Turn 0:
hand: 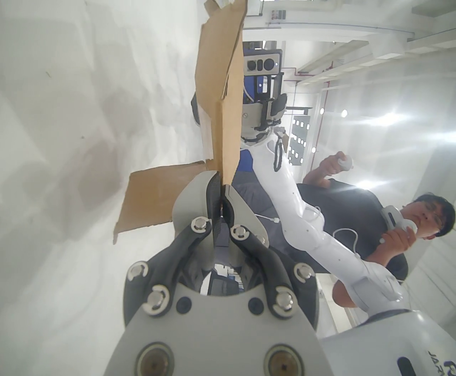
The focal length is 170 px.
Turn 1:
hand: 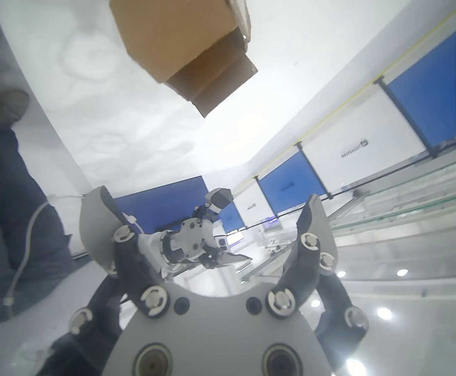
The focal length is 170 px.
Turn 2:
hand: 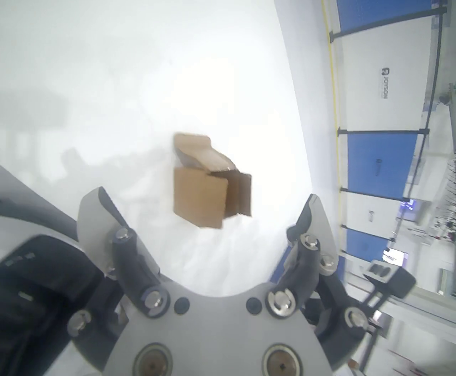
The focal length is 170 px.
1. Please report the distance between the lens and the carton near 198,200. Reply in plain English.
The picture puts the carton near 198,200 at a depth of 0.25 meters.
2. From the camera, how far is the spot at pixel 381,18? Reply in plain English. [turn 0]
The spot at pixel 381,18 appears at a camera distance of 3.51 meters.
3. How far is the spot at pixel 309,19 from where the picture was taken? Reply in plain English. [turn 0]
The spot at pixel 309,19 appears at a camera distance of 3.99 meters.
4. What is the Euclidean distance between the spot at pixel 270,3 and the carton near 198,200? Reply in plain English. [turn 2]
The carton near 198,200 lies at a distance from the spot at pixel 270,3 of about 0.49 meters.
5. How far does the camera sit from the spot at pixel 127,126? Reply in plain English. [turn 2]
The camera sees the spot at pixel 127,126 at a depth of 0.23 meters.
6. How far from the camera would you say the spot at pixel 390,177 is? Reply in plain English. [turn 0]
The spot at pixel 390,177 is at a depth of 4.24 meters.
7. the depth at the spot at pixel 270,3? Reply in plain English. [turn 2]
The spot at pixel 270,3 sits 0.37 meters from the camera.
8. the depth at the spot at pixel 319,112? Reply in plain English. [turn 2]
The distance between the camera and the spot at pixel 319,112 comes out to 2.27 meters.
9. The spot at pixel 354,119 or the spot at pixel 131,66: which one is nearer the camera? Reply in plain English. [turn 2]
For the spot at pixel 354,119 versus the spot at pixel 131,66, closer to the camera is the spot at pixel 131,66.
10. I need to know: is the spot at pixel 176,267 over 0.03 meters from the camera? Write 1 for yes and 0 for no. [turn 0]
1
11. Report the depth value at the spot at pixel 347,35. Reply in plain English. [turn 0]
From where the picture was taken, the spot at pixel 347,35 is about 4.02 meters away.
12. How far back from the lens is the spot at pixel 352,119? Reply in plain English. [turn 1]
The range from the camera to the spot at pixel 352,119 is 2.35 meters.
